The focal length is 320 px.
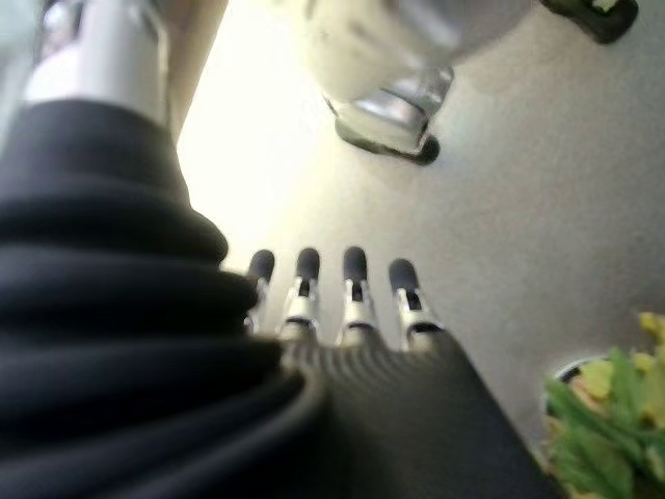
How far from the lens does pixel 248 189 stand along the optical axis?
23.06 inches

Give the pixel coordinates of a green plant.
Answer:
[613, 416]
